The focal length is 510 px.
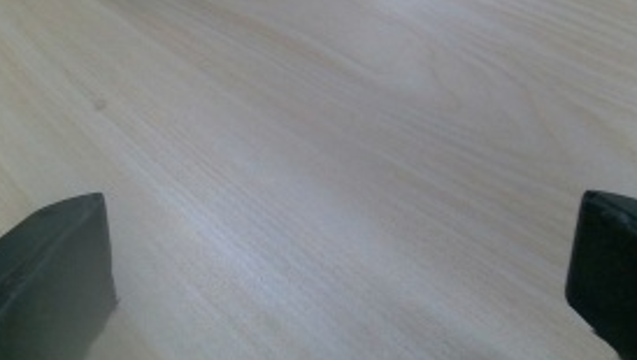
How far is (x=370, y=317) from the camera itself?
5.36 inches

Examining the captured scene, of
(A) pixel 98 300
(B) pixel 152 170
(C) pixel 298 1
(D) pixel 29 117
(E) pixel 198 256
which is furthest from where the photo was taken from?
(C) pixel 298 1

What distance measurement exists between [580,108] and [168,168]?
14.0 centimetres

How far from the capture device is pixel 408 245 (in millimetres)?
148

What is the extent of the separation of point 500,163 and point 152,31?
0.153m

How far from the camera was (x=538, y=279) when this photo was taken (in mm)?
139

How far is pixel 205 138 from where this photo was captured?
178 mm

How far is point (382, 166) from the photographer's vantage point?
0.165m

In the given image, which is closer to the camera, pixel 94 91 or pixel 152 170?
pixel 152 170

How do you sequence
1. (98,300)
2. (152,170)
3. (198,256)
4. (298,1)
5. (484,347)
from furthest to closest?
(298,1)
(152,170)
(198,256)
(484,347)
(98,300)

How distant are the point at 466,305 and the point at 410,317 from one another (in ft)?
0.050

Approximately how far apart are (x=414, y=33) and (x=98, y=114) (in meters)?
0.127

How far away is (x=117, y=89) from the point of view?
0.197 metres

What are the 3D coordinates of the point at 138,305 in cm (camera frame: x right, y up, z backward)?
(-5.2, -3.6, -14.3)

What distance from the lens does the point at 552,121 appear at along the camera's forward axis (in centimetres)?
17.0

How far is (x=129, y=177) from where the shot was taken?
0.170 metres

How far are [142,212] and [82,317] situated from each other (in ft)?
0.276

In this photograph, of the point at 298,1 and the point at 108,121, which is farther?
the point at 298,1

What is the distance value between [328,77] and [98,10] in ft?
0.394

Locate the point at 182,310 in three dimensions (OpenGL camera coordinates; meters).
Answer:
(-0.039, -0.037, -0.141)

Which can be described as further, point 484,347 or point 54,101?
point 54,101

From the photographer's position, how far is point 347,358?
130mm

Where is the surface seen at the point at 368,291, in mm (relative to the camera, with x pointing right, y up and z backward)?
(14, -31, -140)
